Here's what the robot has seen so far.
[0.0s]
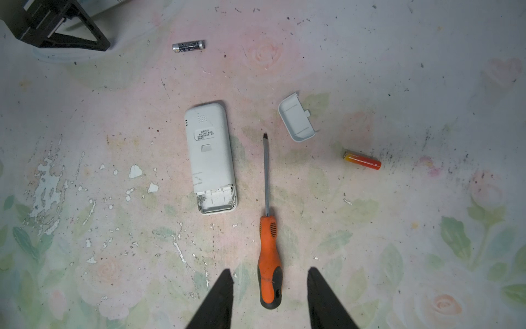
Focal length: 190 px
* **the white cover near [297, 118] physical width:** 3.4 centimetres
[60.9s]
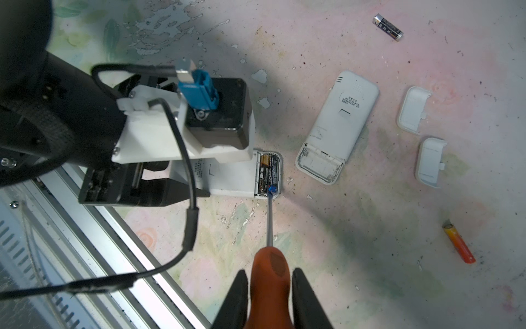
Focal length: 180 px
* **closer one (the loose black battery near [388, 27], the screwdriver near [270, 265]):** the screwdriver
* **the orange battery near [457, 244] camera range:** 21.7 centimetres
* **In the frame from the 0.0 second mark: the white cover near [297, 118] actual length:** 5.8 centimetres
